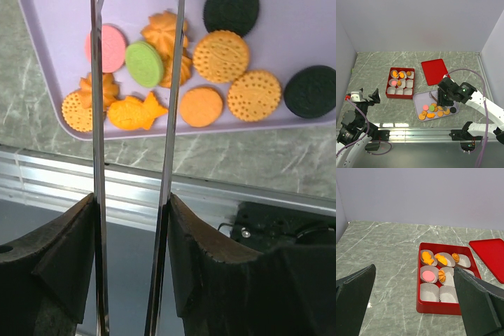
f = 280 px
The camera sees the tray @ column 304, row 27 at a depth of 9.0 inches.
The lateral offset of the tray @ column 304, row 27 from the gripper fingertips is 5.6 inches right.
